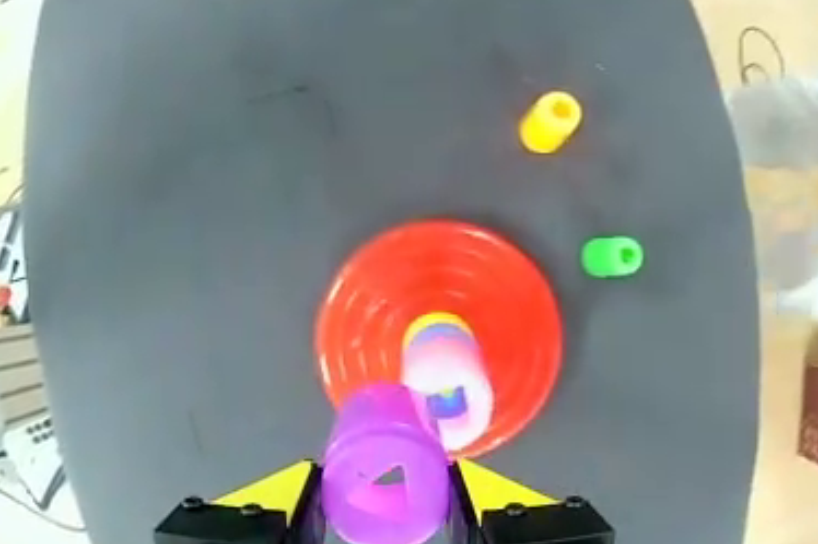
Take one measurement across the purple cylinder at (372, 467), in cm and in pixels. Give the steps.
True span ~ 3.2 cm
Edge pixels: (322, 467), (447, 467)
Apparent span = 447 - 322 = 125 px
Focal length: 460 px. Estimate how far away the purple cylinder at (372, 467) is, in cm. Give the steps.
Distance = focal length * true span / apparent span = 460 * 3.2 / 125 = 11.8 cm
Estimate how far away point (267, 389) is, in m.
0.34
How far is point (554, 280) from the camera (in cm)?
32.4
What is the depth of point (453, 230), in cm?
31.0
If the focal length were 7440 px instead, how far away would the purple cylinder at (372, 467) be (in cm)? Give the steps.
Distance = focal length * true span / apparent span = 7440 * 3.2 / 125 = 190.5 cm
